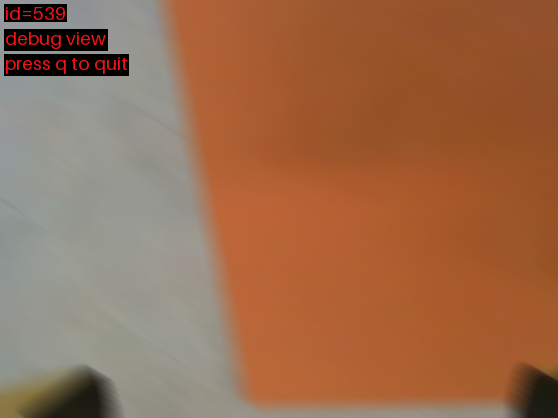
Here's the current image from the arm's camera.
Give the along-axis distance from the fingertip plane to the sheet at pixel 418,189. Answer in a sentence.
Only counting the approach direction, the sheet at pixel 418,189 is forward of the fingertip plane by 5.6 cm.

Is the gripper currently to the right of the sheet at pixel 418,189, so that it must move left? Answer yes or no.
No.

